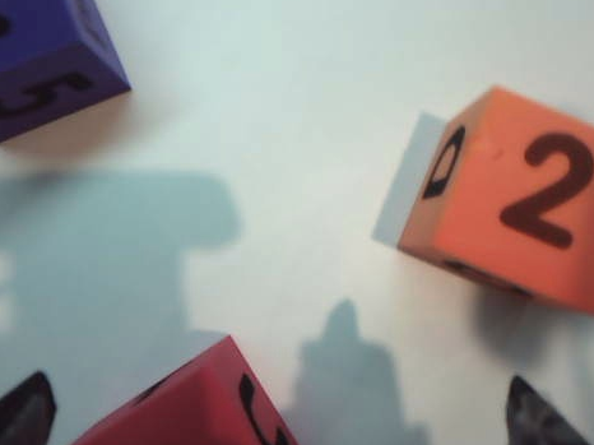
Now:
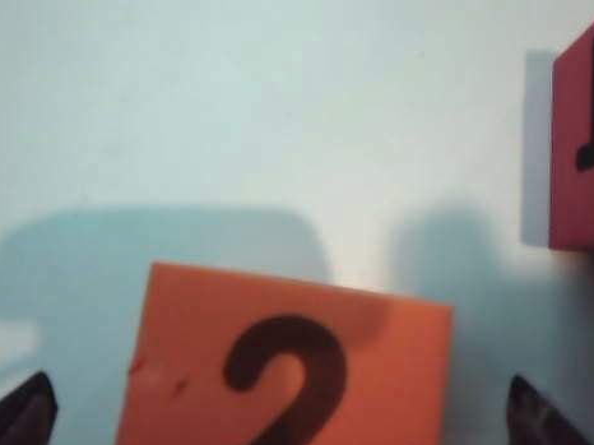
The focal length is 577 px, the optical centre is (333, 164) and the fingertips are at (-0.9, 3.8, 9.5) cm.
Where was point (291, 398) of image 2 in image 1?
[558, 178]
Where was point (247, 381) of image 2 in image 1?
[538, 163]
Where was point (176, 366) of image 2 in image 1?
[499, 143]
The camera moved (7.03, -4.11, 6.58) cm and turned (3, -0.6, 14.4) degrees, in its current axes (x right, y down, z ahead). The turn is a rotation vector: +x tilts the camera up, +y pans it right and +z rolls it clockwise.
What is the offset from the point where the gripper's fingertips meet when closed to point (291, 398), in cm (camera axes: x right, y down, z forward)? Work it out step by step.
Match in image 1: (558, 178)
Lens distortion: small
Without the rotation = (558, 178) rotated by (-3, 0.6, -14.4) degrees = (565, 151)
Shift in x = 565 - 291 = 274 px
Pixels from centre = 565 - 333 = 232 px
Depth = (focal length * move right - pixels from centre * move ahead) / shift = (577 * 7.03 - 232 * 6.58) / 274 = (4056.31 - 1526.56) / 274 = 2529.75 / 274 = 9.2 cm
Right of the camera = (x - centre x) * depth / focal length = (291 - 333) * 9.2 / 577 = -0.7 cm
Down from the camera = (y - centre y) * depth / focal length = (398 - 164) * 9.2 / 577 = 3.7 cm
From the fingertips = (right, down, depth) - fingertips = (-0.7, 3.7, 9.2) - (-0.9, 3.8, 9.5) = (0.2, -0.1, -0.3) cm
Between the fingers? yes
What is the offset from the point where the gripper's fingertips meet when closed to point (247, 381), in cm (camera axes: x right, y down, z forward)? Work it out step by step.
Match in image 1: (538, 163)
Lens distortion: small
Without the rotation = (538, 163) rotated by (-3, 0.6, -14.4) degrees = (542, 141)
Shift in x = 542 - 247 = 295 px
Pixels from centre = 542 - 333 = 209 px
Depth = (focal length * move right - pixels from centre * move ahead) / shift = (577 * 7.03 - 209 * 6.58) / 295 = (4056.31 - 1375.22) / 295 = 2681.09 / 295 = 9.1 cm
Right of the camera = (x - centre x) * depth / focal length = (247 - 333) * 9.1 / 577 = -1.4 cm
Down from the camera = (y - centre y) * depth / focal length = (381 - 164) * 9.1 / 577 = 3.4 cm
From the fingertips = (right, down, depth) - fingertips = (-1.4, 3.4, 9.1) - (-0.9, 3.8, 9.5) = (-0.5, -0.4, -0.4) cm
Between the fingers? yes
